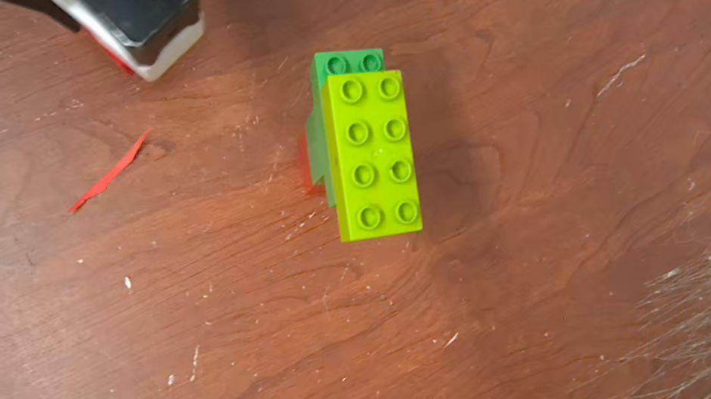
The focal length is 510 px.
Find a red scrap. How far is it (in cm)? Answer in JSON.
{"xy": [130, 156], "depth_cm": 28.8}
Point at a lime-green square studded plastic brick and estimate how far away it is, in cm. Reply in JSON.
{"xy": [366, 113], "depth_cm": 20.7}
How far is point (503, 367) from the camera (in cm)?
34.3
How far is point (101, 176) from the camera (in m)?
0.285
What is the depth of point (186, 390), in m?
0.295
